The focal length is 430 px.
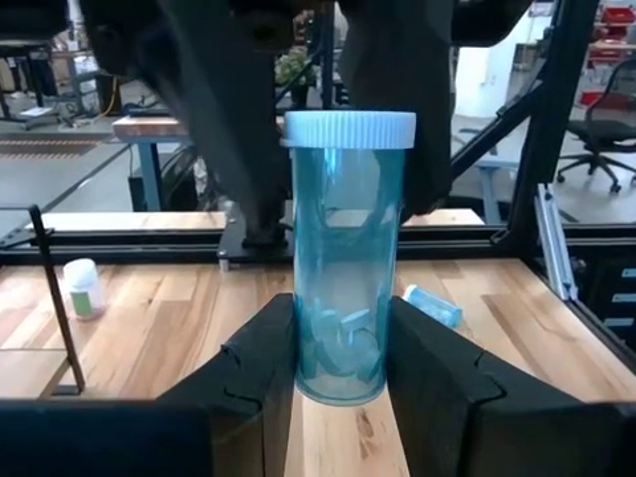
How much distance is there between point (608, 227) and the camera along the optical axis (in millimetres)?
654

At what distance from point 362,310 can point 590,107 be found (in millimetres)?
4116

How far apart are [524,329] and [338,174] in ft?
1.508

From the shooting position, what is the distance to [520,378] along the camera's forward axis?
6.6 centimetres

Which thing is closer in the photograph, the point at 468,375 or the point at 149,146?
the point at 468,375

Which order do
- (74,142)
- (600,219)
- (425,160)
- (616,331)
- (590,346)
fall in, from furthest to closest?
(74,142) > (600,219) > (616,331) > (590,346) > (425,160)

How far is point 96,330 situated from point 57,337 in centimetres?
3.8

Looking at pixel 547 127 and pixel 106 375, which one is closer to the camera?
pixel 106 375

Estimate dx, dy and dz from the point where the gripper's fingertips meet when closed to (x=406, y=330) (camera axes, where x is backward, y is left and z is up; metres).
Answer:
(0.024, -0.010, 0.002)

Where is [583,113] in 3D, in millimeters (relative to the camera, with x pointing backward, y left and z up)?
(-3542, -2167, 1023)

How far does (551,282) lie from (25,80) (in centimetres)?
595.7

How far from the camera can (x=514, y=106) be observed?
52.1 centimetres

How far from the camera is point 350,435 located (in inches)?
13.52

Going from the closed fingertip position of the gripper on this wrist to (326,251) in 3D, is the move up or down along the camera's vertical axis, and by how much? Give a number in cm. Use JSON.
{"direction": "up", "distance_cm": 1.7}

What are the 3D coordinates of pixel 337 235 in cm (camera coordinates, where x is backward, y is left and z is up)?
(-8.5, -0.4, 0.1)

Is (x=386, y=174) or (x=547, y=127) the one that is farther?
(x=547, y=127)

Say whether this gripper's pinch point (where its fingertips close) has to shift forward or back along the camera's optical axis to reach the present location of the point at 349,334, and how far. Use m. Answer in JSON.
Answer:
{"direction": "back", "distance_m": 0.019}

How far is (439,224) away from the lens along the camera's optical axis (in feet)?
2.256

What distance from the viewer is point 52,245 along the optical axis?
612mm

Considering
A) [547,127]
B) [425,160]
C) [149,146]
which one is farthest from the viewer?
[149,146]

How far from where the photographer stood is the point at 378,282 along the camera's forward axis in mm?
90

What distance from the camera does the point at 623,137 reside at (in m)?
3.284

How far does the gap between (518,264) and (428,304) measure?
19.9cm

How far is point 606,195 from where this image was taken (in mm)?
3191

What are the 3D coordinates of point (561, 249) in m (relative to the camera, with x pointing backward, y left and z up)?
(-0.544, -0.305, -0.014)

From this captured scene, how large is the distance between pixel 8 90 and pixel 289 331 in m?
6.197

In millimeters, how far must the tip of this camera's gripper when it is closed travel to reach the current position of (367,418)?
283
